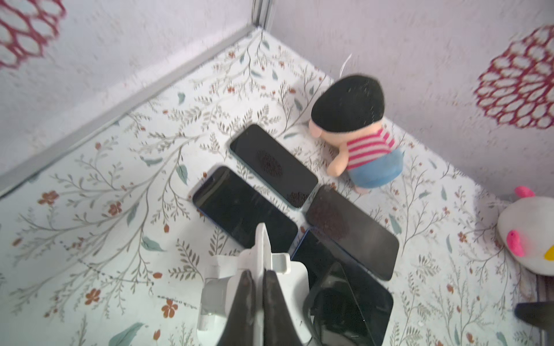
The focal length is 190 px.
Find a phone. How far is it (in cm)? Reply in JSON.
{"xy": [293, 182], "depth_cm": 30.8}
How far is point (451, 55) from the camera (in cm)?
35.2
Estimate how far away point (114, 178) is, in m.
0.262
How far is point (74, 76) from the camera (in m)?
0.264
